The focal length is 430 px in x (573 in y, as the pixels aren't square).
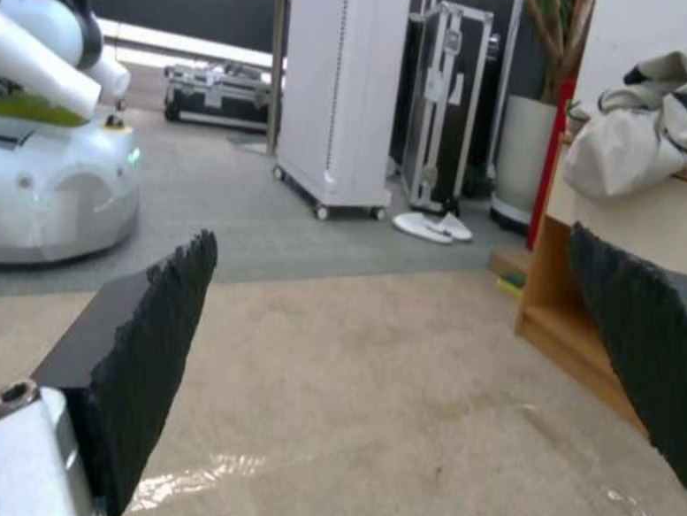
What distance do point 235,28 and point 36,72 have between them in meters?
4.48

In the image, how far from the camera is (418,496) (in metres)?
0.72

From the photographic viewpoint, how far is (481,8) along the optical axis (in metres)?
2.52

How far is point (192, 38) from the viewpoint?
486.6 centimetres

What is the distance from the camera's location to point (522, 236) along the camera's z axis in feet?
7.03

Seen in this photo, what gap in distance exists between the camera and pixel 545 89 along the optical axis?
2170 mm

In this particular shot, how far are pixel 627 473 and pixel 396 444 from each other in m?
0.47

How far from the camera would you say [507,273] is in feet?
5.22

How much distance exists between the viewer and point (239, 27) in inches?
201.73

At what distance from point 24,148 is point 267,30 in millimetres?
4654

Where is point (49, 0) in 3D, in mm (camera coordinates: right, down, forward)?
(-749, -494, 1118)

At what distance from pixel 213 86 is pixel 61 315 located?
2400 mm

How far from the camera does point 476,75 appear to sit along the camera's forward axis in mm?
1937

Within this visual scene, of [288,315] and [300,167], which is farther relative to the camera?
[300,167]

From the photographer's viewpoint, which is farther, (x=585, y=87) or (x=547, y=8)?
(x=547, y=8)

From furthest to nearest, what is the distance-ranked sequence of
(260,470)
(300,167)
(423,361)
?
(300,167) > (423,361) > (260,470)

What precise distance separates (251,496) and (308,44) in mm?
1539

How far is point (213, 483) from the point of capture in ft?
2.21

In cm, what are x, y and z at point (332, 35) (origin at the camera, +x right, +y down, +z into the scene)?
(-4.5, -64.7, 167.2)

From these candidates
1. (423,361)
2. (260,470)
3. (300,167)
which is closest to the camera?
(260,470)

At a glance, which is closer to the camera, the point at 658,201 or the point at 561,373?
the point at 658,201

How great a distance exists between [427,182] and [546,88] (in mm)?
730

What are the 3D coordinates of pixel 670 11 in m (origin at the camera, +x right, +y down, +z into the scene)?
(1.036, -0.584, 1.320)
